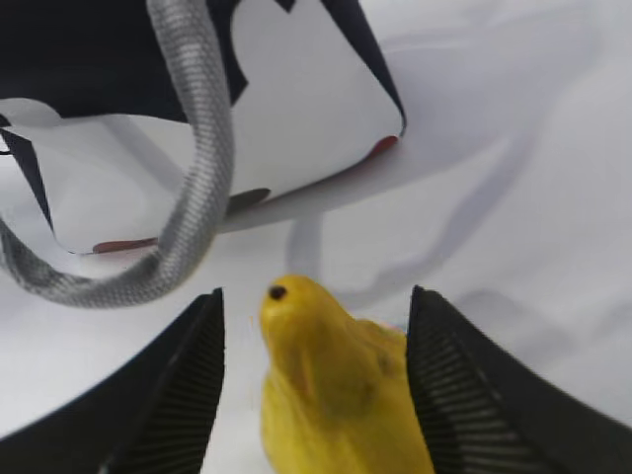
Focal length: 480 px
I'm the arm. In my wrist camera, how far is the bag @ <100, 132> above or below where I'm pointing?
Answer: 1.7 cm up
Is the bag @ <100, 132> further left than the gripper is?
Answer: Yes
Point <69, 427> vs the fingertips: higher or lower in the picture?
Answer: Lower
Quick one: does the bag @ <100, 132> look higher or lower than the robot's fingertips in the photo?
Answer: Higher
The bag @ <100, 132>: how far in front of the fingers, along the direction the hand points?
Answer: 12.4 cm
